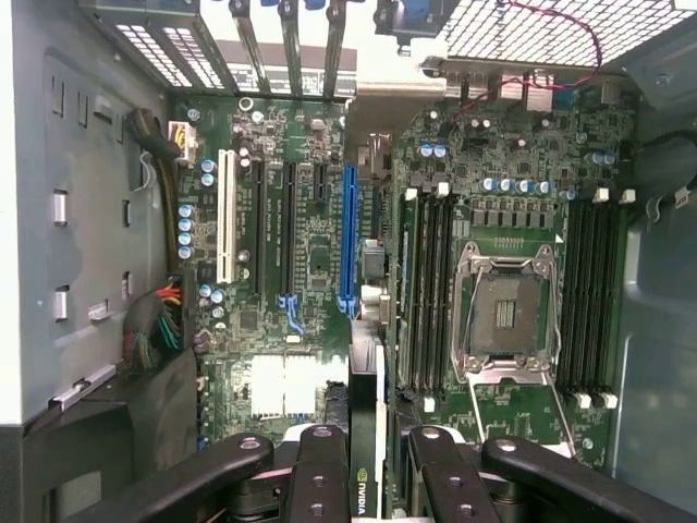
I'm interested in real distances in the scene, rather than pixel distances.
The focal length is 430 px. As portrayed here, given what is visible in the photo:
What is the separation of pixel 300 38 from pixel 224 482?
189 millimetres

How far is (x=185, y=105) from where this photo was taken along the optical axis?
0.281 metres

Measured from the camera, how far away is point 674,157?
10.78 inches

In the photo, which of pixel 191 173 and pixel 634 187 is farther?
pixel 634 187

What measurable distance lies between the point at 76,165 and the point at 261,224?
12.4 cm

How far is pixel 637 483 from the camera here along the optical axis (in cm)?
29.9

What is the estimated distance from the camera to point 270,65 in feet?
0.769

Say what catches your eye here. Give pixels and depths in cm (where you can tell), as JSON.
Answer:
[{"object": "open processor socket", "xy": [505, 309], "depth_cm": 30.9}, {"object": "gpu", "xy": [367, 382]}]

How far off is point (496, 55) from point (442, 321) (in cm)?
17.4

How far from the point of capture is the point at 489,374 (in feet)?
0.994

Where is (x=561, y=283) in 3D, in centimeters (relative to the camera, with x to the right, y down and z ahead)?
(15.7, 1.3, 31.2)

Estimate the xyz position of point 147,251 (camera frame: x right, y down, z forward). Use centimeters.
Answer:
(-12.0, -0.9, 25.7)

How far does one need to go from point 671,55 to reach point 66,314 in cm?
31.9

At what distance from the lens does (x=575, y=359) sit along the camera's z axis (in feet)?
1.025

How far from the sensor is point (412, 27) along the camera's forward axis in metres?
0.184

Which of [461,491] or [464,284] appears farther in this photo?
[464,284]

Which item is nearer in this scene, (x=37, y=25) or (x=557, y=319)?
(x=37, y=25)

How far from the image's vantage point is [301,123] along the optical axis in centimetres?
28.9
